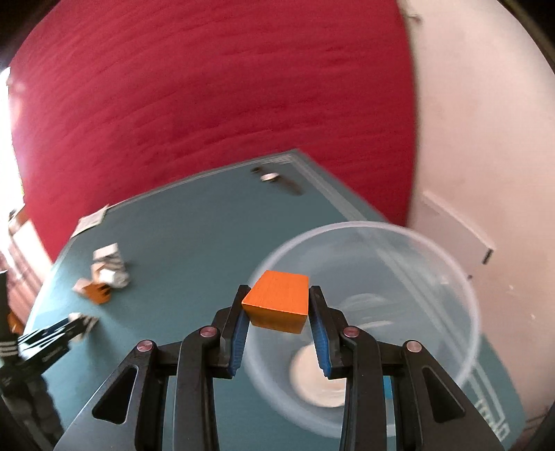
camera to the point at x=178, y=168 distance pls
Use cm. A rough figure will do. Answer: 57 centimeters
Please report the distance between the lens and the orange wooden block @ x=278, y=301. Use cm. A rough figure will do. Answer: 10 centimeters
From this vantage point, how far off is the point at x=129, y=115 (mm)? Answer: 437 millimeters
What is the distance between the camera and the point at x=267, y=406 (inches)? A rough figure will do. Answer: 5 inches
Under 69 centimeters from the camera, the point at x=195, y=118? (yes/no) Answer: yes
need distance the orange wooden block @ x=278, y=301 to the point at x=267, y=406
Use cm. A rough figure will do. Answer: 11 centimeters
